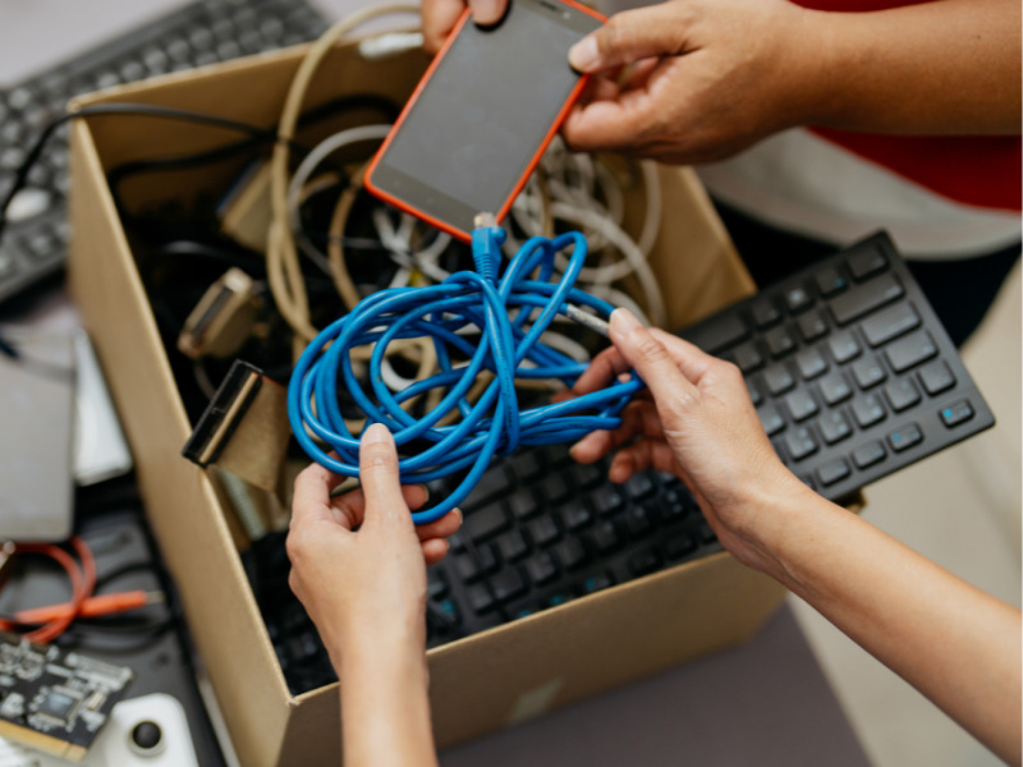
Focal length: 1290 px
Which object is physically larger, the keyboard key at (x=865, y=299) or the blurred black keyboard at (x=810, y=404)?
The blurred black keyboard.
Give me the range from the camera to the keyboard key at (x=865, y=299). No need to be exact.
64 cm.
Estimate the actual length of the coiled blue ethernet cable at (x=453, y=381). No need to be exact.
15 cm.
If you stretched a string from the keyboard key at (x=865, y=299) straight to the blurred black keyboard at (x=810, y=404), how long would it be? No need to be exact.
6 cm.
